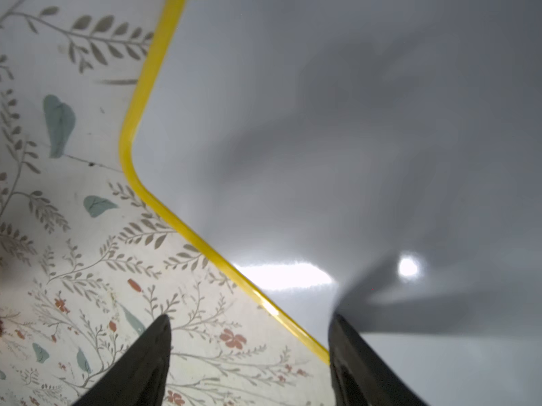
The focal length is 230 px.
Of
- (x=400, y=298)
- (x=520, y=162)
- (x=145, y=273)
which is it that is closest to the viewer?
(x=520, y=162)

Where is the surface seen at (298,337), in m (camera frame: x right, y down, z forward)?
(0.013, 0.061, 0.113)

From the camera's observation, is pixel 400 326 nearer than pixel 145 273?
Yes

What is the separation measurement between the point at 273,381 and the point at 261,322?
4.1 centimetres

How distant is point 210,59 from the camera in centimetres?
7.6

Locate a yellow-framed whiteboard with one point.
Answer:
(359, 140)

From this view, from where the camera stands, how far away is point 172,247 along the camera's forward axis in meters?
0.110

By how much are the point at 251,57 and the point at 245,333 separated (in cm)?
11.9

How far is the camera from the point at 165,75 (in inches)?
3.18

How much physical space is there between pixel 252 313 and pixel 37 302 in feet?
0.599

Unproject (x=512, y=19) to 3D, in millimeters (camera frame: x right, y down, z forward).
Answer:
(56, -40, 58)

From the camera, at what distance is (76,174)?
10.8 centimetres

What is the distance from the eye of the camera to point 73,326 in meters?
0.164

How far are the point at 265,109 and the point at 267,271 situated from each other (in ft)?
0.209

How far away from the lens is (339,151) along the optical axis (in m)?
0.078

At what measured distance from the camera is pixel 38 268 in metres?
0.147

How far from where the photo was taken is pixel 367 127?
0.241ft

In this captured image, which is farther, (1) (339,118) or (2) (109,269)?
(2) (109,269)
